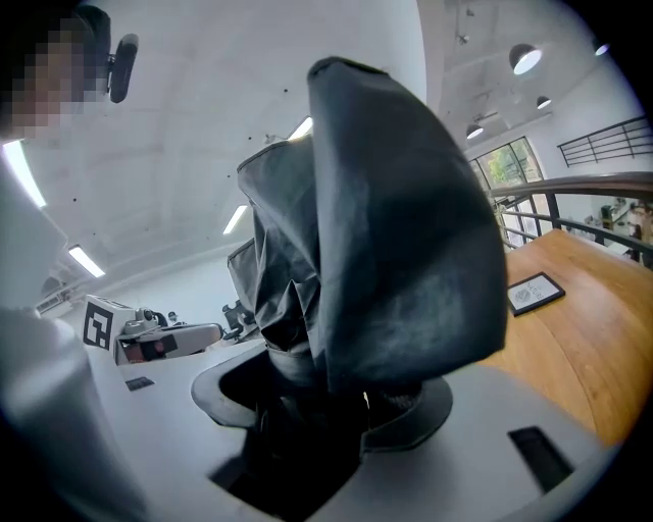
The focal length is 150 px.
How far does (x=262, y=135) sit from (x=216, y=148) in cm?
87.4

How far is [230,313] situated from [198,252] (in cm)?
191.6

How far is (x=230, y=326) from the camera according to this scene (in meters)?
3.586

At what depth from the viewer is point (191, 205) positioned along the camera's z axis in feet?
9.330

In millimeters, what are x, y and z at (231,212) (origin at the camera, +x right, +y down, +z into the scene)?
(-2839, -1445, 4054)

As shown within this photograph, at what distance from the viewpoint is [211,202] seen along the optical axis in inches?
126.47

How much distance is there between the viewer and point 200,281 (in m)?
3.535

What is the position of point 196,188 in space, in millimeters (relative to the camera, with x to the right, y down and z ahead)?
(-2772, -1558, 2528)

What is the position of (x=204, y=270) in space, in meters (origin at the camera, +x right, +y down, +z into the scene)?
(-3.459, 0.272, 3.710)

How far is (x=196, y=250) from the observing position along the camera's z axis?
11.580ft

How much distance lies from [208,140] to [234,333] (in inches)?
165.05

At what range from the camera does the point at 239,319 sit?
11.987 ft

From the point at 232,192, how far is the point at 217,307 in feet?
10.107

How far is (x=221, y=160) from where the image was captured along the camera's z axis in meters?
2.340

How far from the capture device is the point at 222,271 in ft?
13.399

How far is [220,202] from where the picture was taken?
134.22 inches
